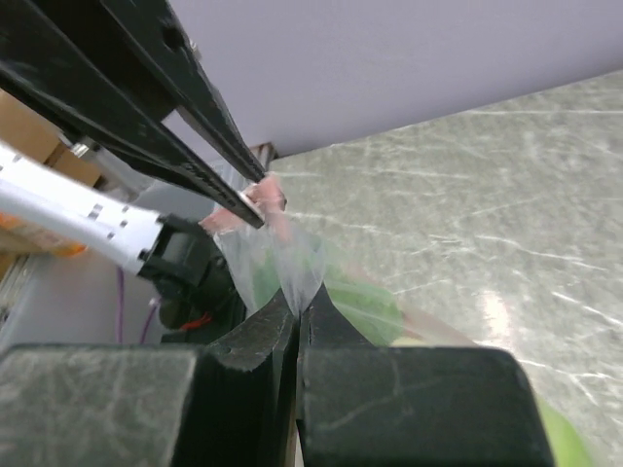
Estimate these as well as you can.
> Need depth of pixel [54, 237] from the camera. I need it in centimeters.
67.8 centimeters
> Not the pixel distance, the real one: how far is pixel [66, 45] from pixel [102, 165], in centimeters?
67.3 centimeters
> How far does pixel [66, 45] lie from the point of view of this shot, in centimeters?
12.1 centimeters
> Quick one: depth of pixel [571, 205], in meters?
0.443 meters
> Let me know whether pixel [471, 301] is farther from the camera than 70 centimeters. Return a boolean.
false
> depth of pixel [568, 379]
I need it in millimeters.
351 millimeters
